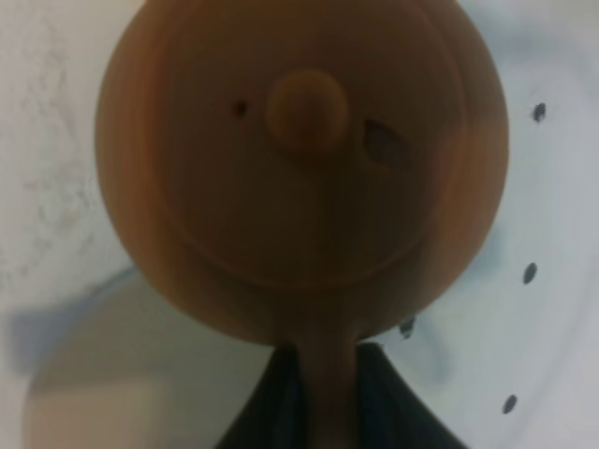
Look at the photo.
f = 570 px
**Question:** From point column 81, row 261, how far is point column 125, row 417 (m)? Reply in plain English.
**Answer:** The 3D distance between point column 81, row 261 and point column 125, row 417 comes to 0.06 metres.

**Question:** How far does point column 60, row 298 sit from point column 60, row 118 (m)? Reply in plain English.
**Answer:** Taking depth into account, point column 60, row 118 and point column 60, row 298 are 0.05 metres apart.

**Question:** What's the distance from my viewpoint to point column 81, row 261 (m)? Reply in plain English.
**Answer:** Looking through the camera, point column 81, row 261 is about 0.18 metres away.

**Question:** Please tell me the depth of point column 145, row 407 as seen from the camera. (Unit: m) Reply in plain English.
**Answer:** From the lens, point column 145, row 407 is about 0.20 metres away.

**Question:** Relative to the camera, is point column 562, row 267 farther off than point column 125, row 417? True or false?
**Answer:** true

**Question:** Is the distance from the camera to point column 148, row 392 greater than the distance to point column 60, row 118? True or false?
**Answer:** true

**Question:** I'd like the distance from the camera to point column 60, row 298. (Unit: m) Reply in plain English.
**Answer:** The estimated depth of point column 60, row 298 from the camera is 0.18 metres.

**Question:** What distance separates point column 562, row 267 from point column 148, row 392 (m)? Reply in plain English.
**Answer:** In the real scene, point column 562, row 267 and point column 148, row 392 are separated by 0.21 metres, point to point.

